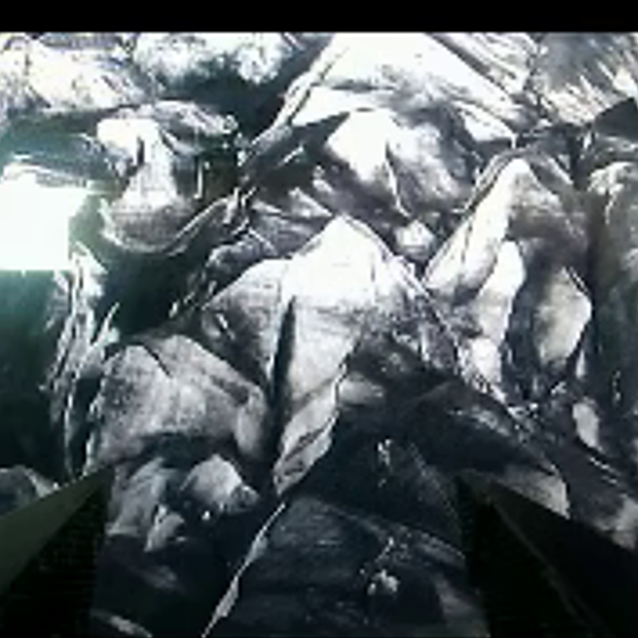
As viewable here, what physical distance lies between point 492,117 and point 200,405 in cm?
14.0

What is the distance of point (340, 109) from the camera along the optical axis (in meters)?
0.29

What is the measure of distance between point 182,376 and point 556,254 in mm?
138

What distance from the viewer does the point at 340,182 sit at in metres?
0.29

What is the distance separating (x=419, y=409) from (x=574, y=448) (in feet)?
0.21

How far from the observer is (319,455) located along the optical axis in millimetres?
315

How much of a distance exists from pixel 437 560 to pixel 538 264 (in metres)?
0.12

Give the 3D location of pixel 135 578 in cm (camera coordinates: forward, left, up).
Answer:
(31.6, 6.8, -9.7)

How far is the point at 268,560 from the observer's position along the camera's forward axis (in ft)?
1.06

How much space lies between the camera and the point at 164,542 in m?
0.31

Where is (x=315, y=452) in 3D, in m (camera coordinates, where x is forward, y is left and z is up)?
(0.314, 0.001, -0.049)

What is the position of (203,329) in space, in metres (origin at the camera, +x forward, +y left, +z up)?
(0.296, 0.040, -0.004)

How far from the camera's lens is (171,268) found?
11.38 inches

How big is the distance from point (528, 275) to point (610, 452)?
7.9 cm

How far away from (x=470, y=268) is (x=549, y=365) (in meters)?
0.05

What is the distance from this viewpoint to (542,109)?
0.30 metres

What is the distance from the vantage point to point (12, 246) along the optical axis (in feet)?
0.92

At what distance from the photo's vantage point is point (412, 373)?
31.2cm
